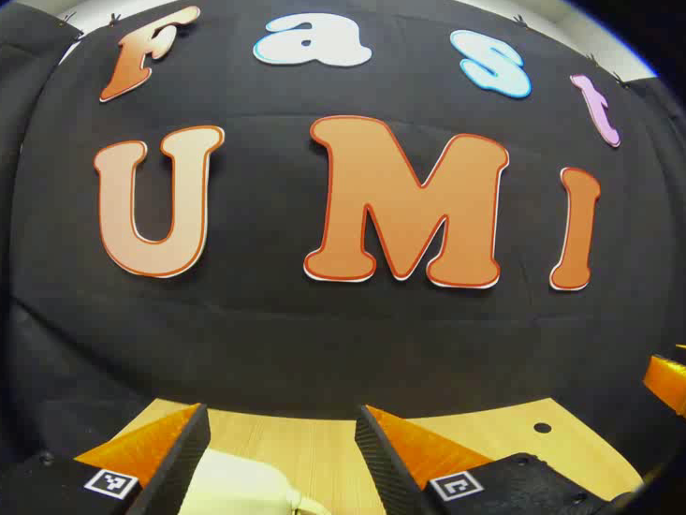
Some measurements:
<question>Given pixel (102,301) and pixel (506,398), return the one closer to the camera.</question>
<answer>pixel (102,301)</answer>
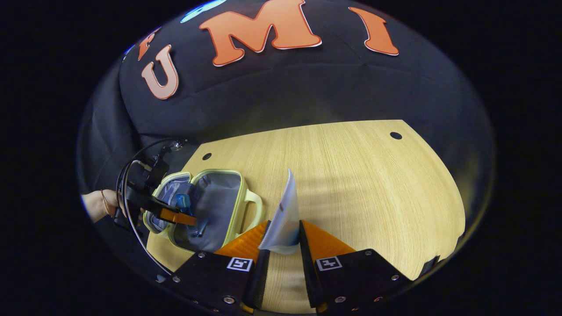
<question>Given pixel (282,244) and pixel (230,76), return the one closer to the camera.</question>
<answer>pixel (282,244)</answer>
